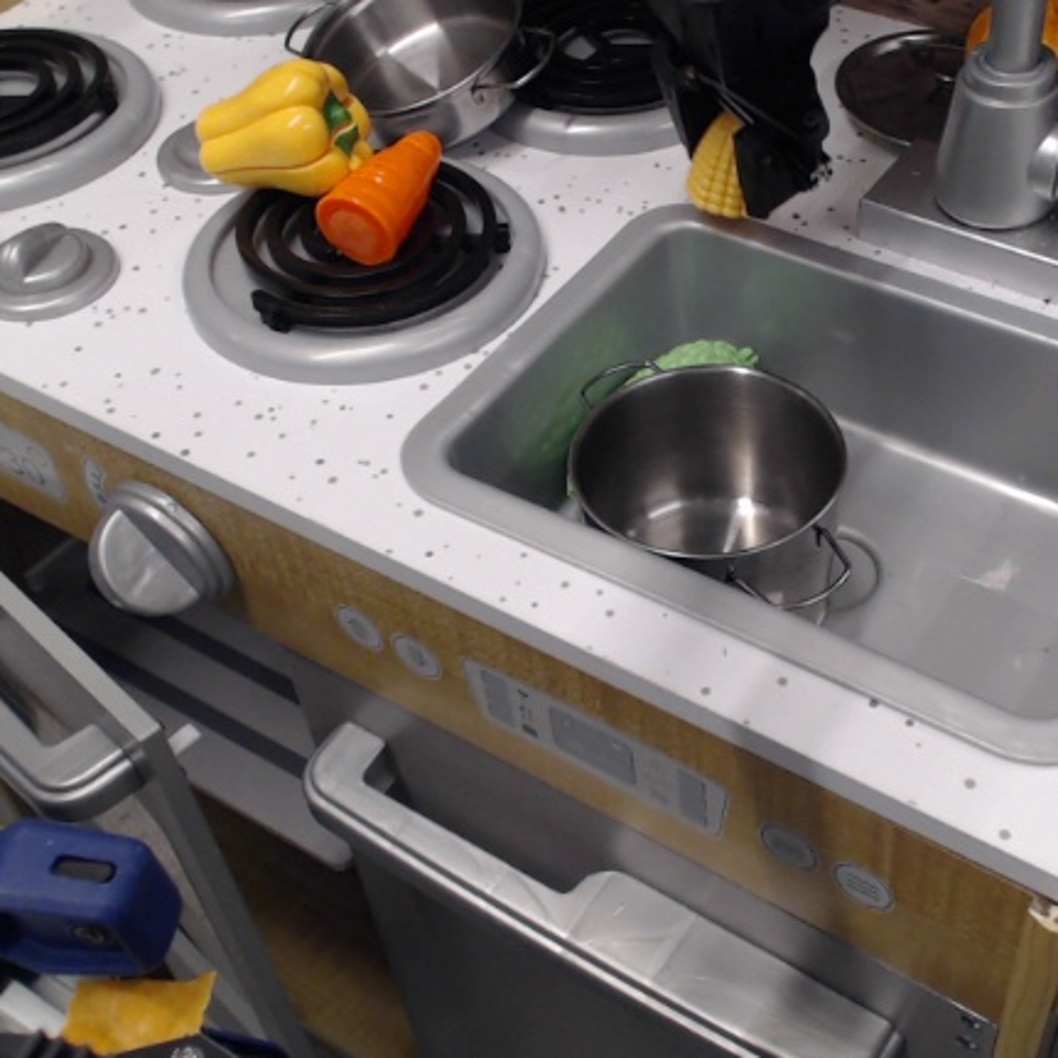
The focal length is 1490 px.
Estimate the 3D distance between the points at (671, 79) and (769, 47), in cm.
5.3
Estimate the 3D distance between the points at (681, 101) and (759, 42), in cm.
6.2
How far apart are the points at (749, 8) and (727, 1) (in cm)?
1.8
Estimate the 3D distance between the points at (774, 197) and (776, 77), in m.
0.059
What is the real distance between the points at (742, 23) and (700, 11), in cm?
2.0
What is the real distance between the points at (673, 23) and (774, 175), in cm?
6.4
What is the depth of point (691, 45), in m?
0.522
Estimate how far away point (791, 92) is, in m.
0.515
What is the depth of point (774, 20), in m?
0.505
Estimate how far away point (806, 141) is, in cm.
50.6
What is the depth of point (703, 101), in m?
0.571
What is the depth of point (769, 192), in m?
0.547
